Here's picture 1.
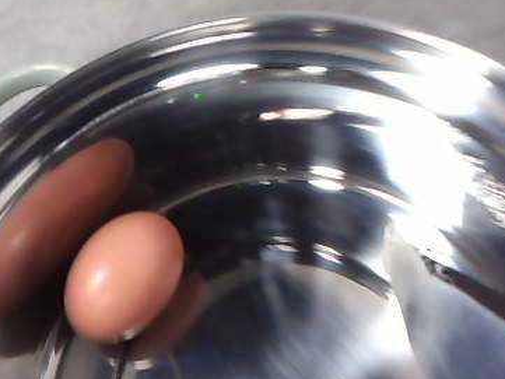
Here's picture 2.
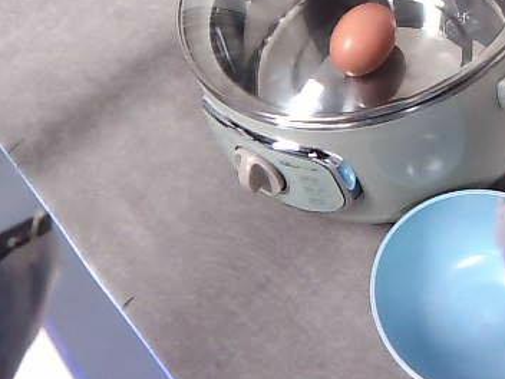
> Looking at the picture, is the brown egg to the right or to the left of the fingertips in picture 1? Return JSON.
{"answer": "left"}
